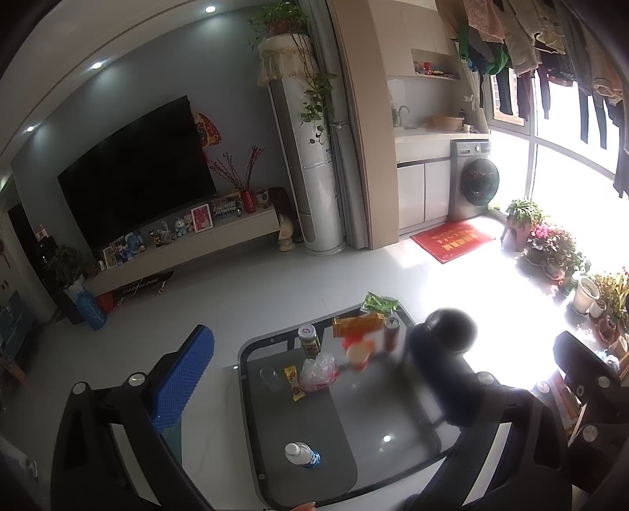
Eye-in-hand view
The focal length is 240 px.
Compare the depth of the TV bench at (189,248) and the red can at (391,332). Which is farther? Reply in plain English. Of the TV bench at (189,248) and the red can at (391,332), the more remote from the camera is the TV bench.
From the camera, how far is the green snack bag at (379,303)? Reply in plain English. In this image, the depth of the green snack bag at (379,303) is roughly 94.9 cm.
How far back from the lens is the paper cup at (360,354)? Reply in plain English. Judging by eye, the paper cup at (360,354) is 71.5 cm from the camera.
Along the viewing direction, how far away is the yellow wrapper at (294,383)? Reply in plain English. The camera is separated from the yellow wrapper at (294,383) by 72.5 cm.
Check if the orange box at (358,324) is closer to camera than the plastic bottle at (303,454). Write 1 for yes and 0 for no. 0
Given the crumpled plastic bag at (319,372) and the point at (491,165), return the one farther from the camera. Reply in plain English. Of the crumpled plastic bag at (319,372) and the point at (491,165), the more distant from the viewpoint is the point at (491,165).
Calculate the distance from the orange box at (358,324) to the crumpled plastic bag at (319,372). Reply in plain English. In the real scene, the orange box at (358,324) and the crumpled plastic bag at (319,372) are separated by 25.0 cm, point to point.
